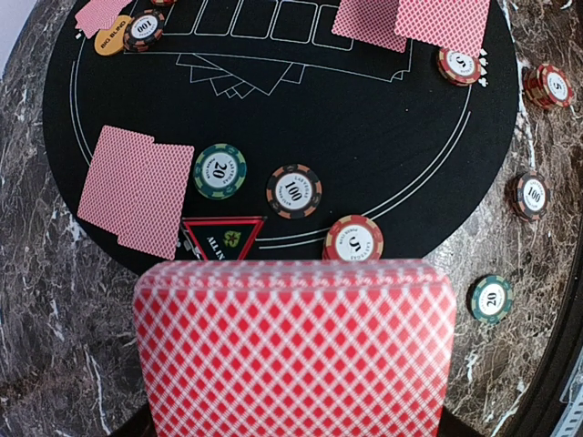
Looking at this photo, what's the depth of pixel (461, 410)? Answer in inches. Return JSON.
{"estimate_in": 8.4}
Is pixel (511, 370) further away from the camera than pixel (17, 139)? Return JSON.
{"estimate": false}
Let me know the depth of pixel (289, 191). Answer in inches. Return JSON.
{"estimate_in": 8.9}
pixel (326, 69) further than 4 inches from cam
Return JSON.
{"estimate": true}
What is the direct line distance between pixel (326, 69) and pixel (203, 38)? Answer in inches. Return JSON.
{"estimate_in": 4.4}
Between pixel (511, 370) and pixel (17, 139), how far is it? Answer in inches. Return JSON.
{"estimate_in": 22.3}
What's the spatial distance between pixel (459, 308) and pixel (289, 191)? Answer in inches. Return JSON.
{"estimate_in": 6.5}
